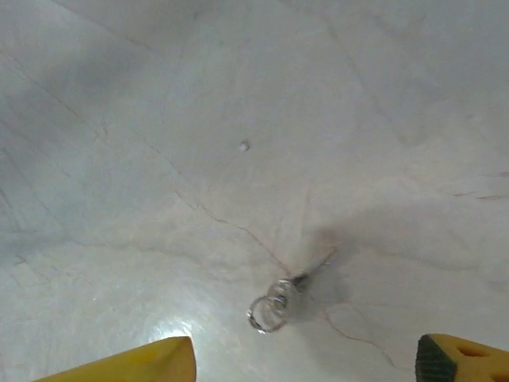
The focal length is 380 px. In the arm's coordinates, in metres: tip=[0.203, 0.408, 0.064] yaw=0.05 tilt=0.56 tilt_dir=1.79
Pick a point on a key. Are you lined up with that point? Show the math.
Key: pixel (307, 276)
Spot straight below the gripper: (320, 318)
Error right in the picture ≈ -0.005 m
Error up in the picture ≈ 0.016 m
Picture right, in the arm's axes = (cos(yaw), sin(yaw)) = (cos(0.05), sin(0.05)) = (0.999, 0.050)
Picture up, in the arm's axes = (-sin(yaw), cos(yaw)) = (-0.050, 0.999)
Move = error right × picture right + error up × picture up = -0.005 × (0.999, 0.050) + 0.016 × (-0.050, 0.999) = (-0.006, 0.016) m
New position = tip + move = (0.203, 0.408) + (-0.006, 0.016) = (0.197, 0.424) m
Length of the move = √((-0.006)² + 0.016²) = 0.017 m
Lined up (within 0.02 m)? 0.017 < 0.02, so yes
